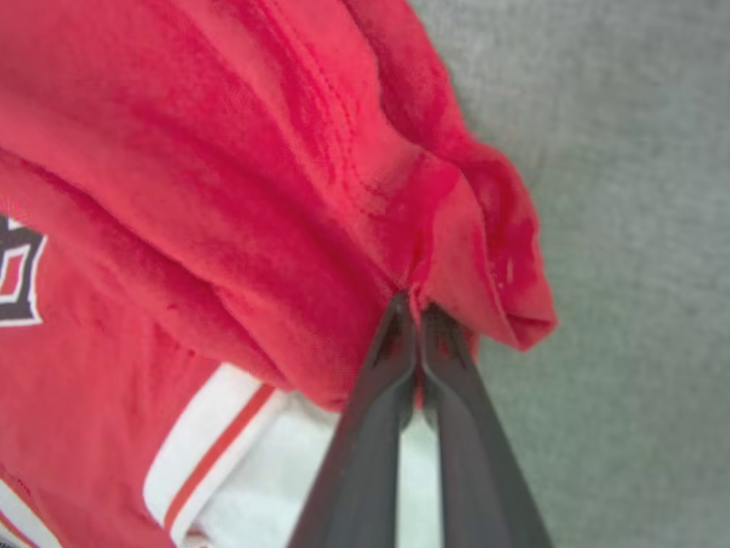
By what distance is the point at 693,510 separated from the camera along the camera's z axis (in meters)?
0.115

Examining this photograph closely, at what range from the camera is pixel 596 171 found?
100mm

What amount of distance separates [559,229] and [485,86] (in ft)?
0.135

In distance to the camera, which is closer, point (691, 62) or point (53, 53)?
point (691, 62)

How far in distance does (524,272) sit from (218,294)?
0.082 meters

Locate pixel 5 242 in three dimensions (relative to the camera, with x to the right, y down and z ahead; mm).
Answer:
(-113, -10, 140)

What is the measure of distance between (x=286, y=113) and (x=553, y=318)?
8.8cm

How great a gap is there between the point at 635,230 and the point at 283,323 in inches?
3.71

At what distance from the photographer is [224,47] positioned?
0.110 m

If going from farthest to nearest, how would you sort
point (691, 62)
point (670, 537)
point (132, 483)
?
point (132, 483)
point (670, 537)
point (691, 62)

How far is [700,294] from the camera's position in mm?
100

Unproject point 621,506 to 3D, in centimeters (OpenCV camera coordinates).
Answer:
(8.0, 7.4, 12.0)

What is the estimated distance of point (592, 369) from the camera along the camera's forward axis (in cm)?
11.1

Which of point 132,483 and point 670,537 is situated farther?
point 132,483

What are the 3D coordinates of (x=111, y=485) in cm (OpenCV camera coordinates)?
(-9.0, 7.5, 15.3)

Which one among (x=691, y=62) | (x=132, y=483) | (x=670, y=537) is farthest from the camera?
(x=132, y=483)

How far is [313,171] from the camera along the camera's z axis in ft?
0.365

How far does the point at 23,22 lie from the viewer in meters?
0.123

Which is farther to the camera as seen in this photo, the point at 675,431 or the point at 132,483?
the point at 132,483

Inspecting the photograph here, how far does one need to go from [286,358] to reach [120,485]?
0.095 m

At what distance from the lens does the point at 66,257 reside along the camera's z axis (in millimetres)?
133

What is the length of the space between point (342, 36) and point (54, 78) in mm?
85

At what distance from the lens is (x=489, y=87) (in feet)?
0.336
